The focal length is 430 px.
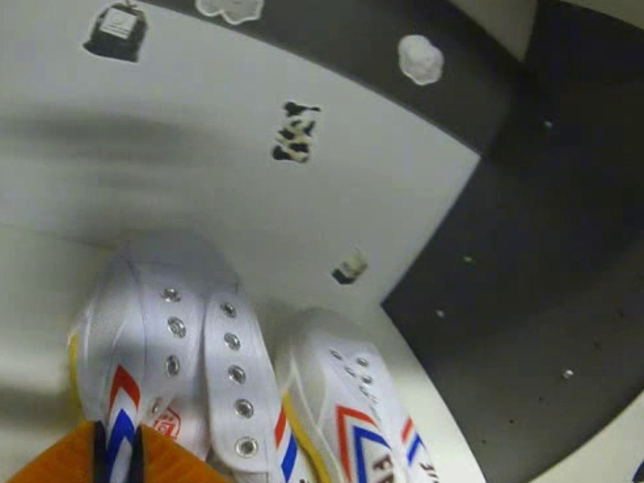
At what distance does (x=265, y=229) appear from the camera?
330 millimetres

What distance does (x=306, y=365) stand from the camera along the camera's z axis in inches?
9.38

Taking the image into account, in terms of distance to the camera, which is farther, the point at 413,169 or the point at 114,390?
the point at 413,169

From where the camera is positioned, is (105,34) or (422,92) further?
(422,92)

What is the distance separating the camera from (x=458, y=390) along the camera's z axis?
1.148 feet

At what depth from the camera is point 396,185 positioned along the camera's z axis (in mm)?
362

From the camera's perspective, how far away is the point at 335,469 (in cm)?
18.8

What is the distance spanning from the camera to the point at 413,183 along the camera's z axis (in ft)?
1.21

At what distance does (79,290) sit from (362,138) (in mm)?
238

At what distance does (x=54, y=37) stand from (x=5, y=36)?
3.0 centimetres

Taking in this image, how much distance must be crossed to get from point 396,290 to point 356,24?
0.951 ft

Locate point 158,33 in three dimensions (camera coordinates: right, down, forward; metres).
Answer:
(-0.082, -0.140, 0.206)

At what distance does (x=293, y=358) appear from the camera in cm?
24.6

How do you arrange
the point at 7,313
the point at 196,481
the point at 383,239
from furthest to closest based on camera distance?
1. the point at 383,239
2. the point at 7,313
3. the point at 196,481

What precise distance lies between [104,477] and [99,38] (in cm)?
24.3

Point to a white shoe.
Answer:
[152, 344]

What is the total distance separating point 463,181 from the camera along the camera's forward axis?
1.307ft

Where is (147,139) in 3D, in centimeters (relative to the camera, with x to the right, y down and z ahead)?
(-10.7, -7.5, 24.3)
